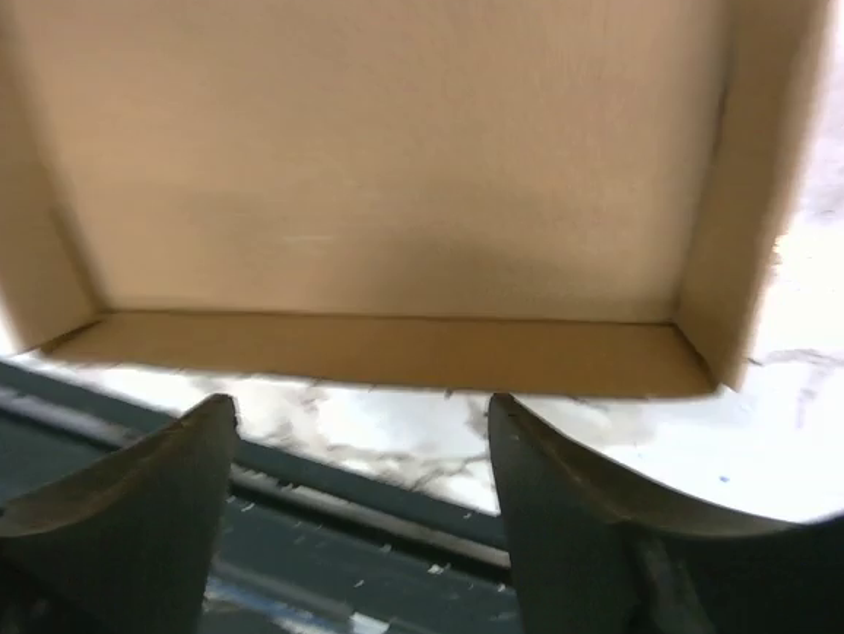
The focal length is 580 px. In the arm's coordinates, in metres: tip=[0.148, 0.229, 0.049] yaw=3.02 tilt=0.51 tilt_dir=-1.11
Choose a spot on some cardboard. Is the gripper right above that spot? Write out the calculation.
Cardboard: at (514, 183)
Where the gripper would land: (371, 388)
Offset right in the picture ≈ 0.032 m
Offset up in the picture ≈ 0.052 m
Picture right, in the arm's axes = (cos(yaw), sin(yaw)) = (cos(3.02), sin(3.02)) = (-0.993, 0.121)
Picture up, in the arm's axes = (-sin(yaw), cos(yaw)) = (-0.121, -0.993)
Move = offset right × picture right + offset up × picture up = 0.032 × (-0.993, 0.121) + 0.052 × (-0.121, -0.993) = (-0.038, -0.048) m
New position = tip + move = (0.148, 0.229) + (-0.038, -0.048) = (0.110, 0.181) m
Distance to move = √((-0.038)² + (-0.048)²) = 0.061 m
Lined up (within 0.02 m)? 0.061 ≥ 0.02, so no
